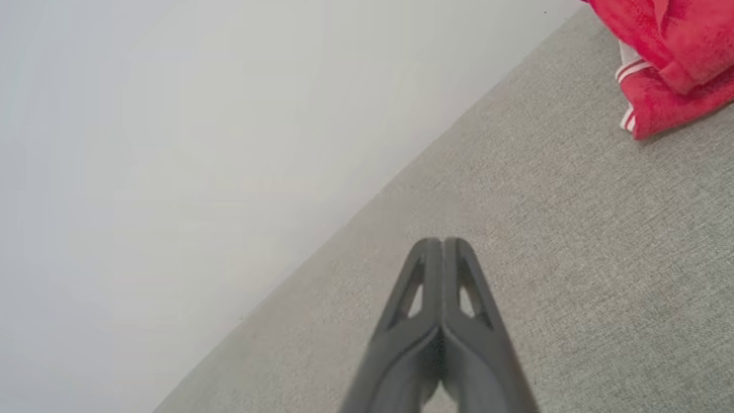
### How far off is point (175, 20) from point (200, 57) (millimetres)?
Close to 46 mm.

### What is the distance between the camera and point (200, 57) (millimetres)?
I'd say 591 mm.

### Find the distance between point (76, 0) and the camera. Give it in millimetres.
I'd estimate 548 mm.

